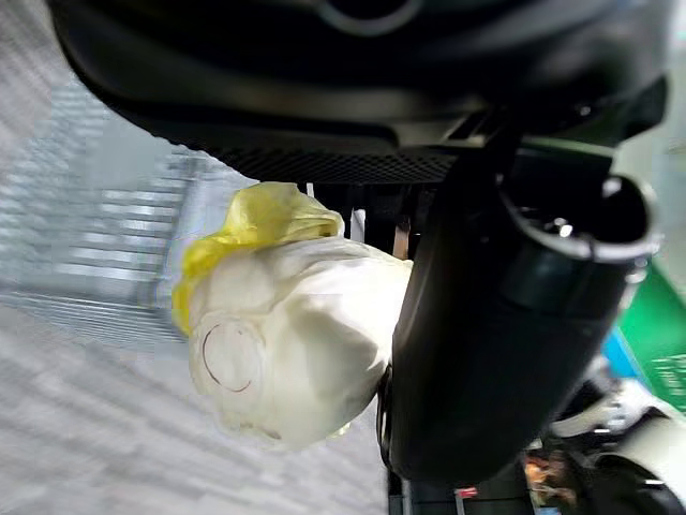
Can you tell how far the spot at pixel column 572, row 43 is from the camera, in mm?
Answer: 41 millimetres.
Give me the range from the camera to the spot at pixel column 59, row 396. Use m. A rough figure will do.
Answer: 0.72 metres.
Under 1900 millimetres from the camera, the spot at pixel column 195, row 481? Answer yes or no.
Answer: Yes.
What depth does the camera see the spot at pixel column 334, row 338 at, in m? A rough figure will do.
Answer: 0.08 metres.
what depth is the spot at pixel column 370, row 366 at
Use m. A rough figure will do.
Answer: 0.08 metres.
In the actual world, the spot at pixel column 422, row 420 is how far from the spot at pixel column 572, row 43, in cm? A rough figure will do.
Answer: 7 centimetres.
